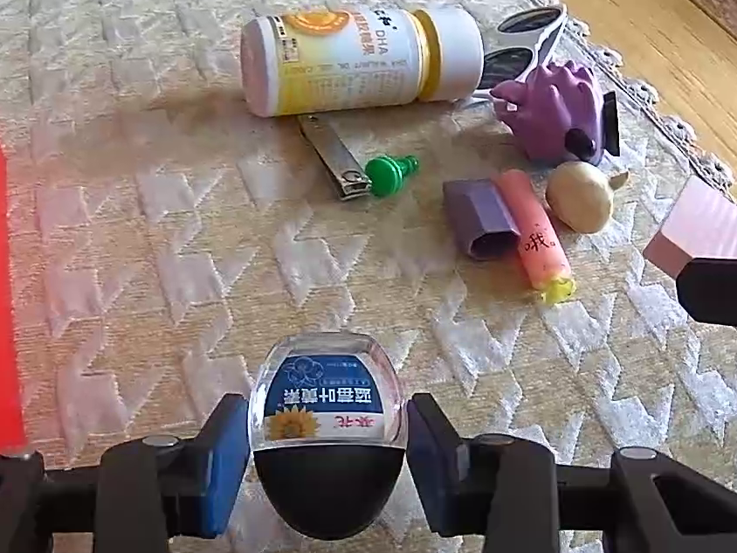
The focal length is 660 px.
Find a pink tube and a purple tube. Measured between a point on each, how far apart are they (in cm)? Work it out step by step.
Pink tube: pixel (535, 240), depth ≈ 24.0 cm
Purple tube: pixel (478, 218), depth ≈ 24.2 cm
Offset in the image plane ≈ 2.3 cm
Depth offset = 24.2 − 24.0 = 0.2 cm
Total distance = √(offset in the image plane² + depth offset²) = √(2.3² + 0.2²) = 2.3 cm
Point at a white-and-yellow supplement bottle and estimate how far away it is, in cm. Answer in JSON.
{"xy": [361, 61], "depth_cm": 26.9}
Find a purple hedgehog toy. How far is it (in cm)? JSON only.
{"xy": [561, 109], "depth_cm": 25.4}
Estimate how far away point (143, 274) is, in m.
0.232
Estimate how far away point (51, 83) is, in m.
0.300
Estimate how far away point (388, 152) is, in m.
0.285
